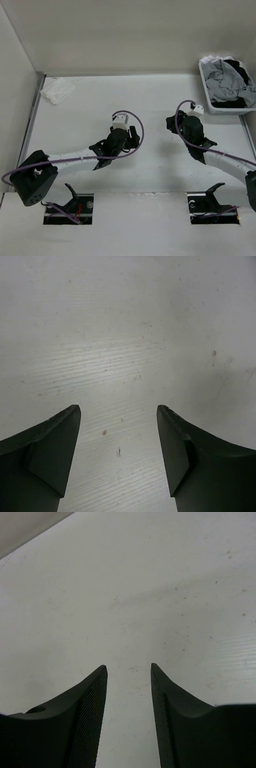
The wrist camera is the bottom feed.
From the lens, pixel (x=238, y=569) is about 248 mm away.
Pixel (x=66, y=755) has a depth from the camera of 66 mm.
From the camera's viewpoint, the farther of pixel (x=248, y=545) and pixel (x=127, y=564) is pixel (x=127, y=564).
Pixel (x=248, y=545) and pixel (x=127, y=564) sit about 178 mm from each other.
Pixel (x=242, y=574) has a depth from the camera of 243 mm.
